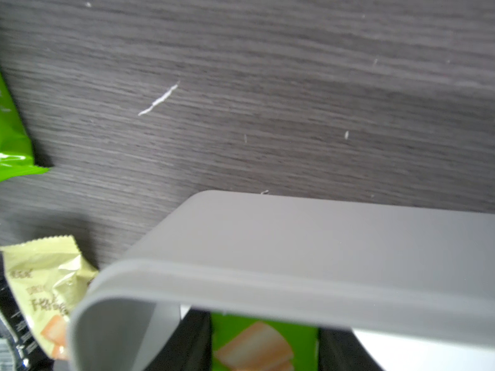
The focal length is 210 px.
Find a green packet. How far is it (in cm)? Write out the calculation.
Pixel: (257, 347)
Opposite edges: (212, 344), (317, 344)
Size in pixels = 317 - 212 = 105 px
Physical size ~ 3.5 cm
Distance from the camera = focal length * physical size / size in pixels = 210 * 3.5 / 105 = 7.0 cm
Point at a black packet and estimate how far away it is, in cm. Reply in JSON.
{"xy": [7, 351], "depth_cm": 13.2}
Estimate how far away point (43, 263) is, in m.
0.106
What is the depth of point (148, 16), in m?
0.083
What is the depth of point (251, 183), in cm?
9.6
